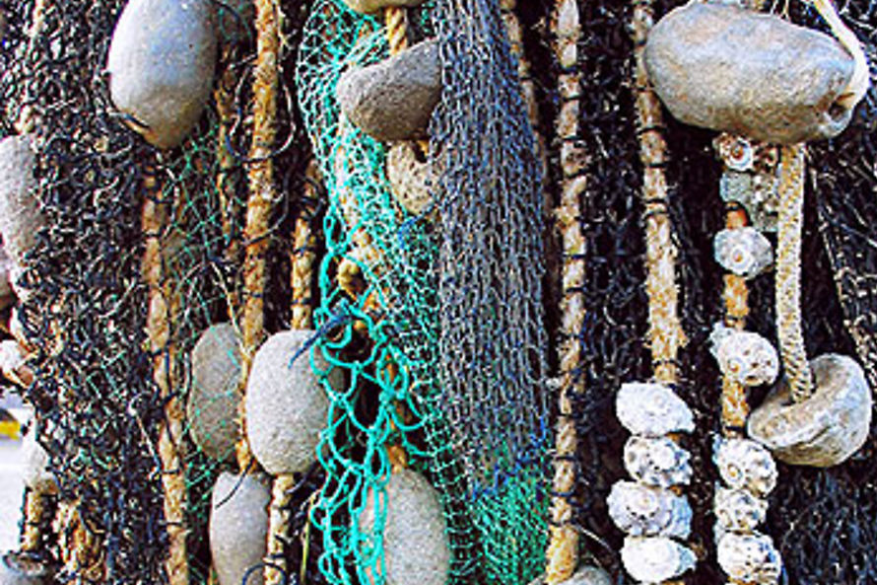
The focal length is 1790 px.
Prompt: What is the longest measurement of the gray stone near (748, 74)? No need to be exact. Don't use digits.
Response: Five inches

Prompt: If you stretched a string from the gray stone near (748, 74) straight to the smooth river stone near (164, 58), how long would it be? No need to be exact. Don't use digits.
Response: Fourteen inches

